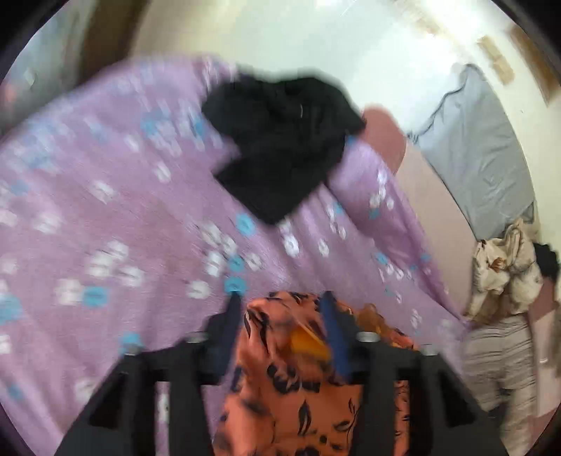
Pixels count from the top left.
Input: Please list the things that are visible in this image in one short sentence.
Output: The view contains a patterned bedspread, a black cloth, an orange-red patterned cloth, a crumpled cream cloth, a grey item and a pair of dark gripper jaws.
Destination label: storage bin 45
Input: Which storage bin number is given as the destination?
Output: Storage bin 45
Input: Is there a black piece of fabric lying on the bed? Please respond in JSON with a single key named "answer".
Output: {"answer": "yes"}
Input: From where this photo was taken, how far away is the purple floral bedspread at (105, 228)?
Output: 167 mm.
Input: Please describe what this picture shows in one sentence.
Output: A dark two-jawed gripper is positioned over an orange-red cloth with dark markings on a bed covered with a purple floral spread, with other fabrics lying farther back.
Input: Under 150 mm from the camera, the point at (347, 269)?
Output: No.
